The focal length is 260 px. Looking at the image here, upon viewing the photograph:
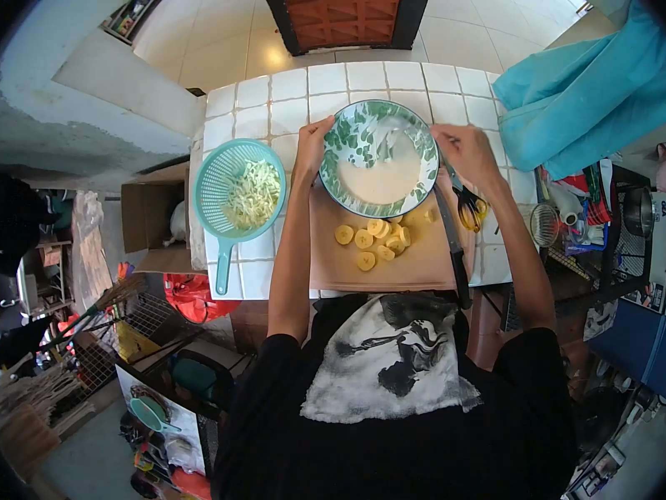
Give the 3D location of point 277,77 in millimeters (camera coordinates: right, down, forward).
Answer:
(-121, -375, 451)

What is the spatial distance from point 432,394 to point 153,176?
0.932 metres

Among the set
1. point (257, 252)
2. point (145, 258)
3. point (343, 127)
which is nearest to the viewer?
point (343, 127)

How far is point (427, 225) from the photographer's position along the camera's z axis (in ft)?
1.491

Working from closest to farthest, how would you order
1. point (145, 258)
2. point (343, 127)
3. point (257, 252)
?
point (343, 127), point (257, 252), point (145, 258)

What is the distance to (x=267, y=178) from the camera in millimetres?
457

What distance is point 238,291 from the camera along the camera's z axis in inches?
19.98

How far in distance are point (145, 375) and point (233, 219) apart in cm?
113.8

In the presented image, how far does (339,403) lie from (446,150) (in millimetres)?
367

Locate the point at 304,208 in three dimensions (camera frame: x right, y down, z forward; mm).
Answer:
(-48, -68, 416)

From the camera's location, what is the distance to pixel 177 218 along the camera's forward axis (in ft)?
2.658

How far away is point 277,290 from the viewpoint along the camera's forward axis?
385 mm

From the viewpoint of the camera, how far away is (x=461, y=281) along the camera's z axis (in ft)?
1.460

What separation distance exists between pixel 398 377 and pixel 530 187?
48.7 centimetres

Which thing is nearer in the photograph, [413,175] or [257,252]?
[413,175]

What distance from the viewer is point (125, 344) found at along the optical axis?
4.187 ft

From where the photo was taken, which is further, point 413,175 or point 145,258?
point 145,258

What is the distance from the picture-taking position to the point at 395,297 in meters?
0.401

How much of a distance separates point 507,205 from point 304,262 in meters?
0.328

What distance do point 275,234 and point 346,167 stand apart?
0.185m

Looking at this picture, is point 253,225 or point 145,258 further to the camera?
point 145,258

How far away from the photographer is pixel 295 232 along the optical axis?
40.2cm

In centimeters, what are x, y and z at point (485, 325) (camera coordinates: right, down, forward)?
(68.3, 33.8, 96.4)
